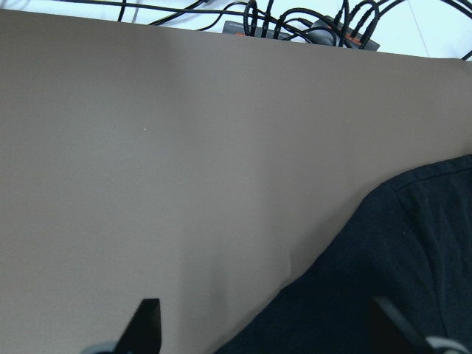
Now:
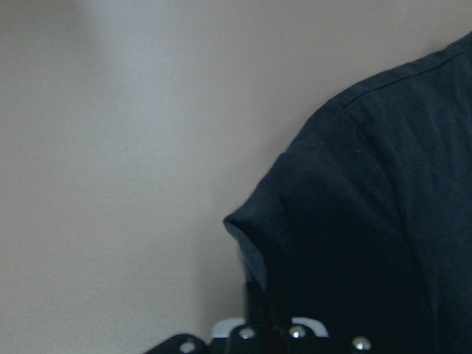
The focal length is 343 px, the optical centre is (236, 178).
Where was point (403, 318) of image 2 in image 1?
out of view
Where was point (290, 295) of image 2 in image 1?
out of view
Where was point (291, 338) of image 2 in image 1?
out of view
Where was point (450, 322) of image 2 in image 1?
out of view
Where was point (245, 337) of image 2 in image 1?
out of view
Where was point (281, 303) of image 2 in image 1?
out of view
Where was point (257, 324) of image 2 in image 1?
on the gripper
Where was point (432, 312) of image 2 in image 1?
out of view
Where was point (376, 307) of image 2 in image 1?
out of view
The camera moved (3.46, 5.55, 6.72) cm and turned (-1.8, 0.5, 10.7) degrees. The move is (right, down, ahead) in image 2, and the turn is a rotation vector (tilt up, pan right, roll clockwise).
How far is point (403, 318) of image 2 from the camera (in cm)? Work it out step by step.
Match in image 1: out of view, so can't triangulate
Depth by eye ~ 17.4 cm
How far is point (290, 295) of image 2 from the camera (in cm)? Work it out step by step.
Match in image 1: out of view, so can't triangulate
Depth by eye ~ 16.5 cm
